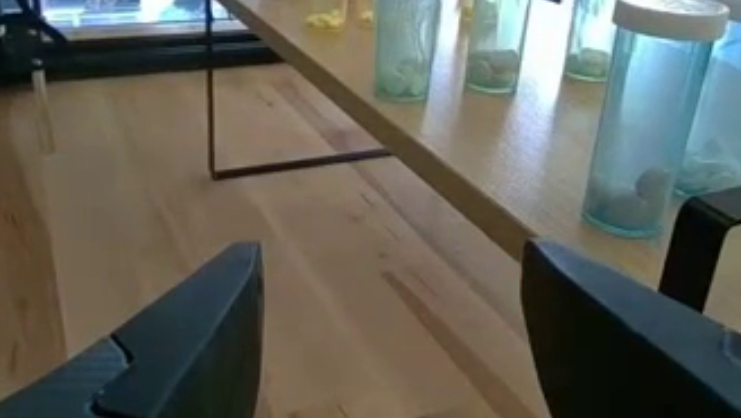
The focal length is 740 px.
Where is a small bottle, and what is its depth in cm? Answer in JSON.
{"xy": [669, 25], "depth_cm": 19.2}
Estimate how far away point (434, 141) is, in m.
0.25
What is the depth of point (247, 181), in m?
0.54
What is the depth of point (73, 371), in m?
0.07
